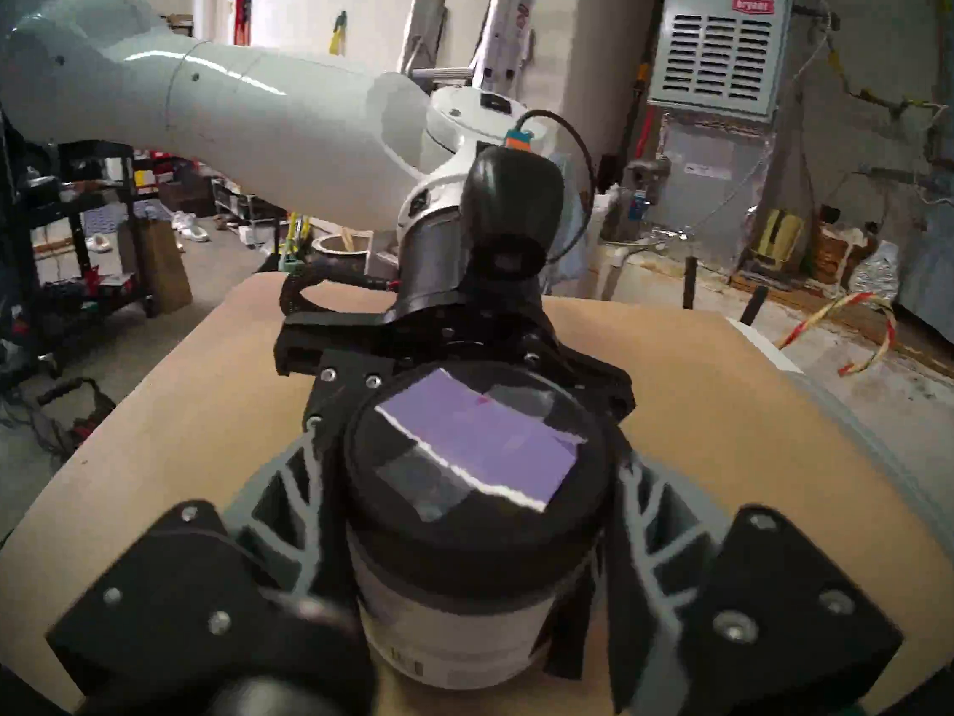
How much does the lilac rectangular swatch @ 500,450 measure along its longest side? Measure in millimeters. 49
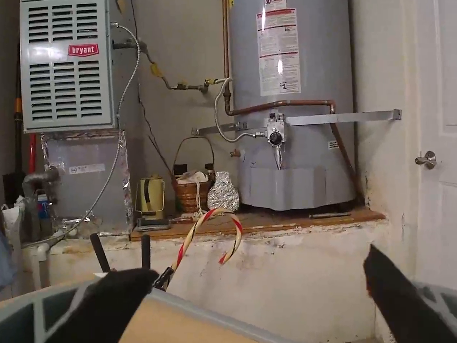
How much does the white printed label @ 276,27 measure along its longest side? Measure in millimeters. 383
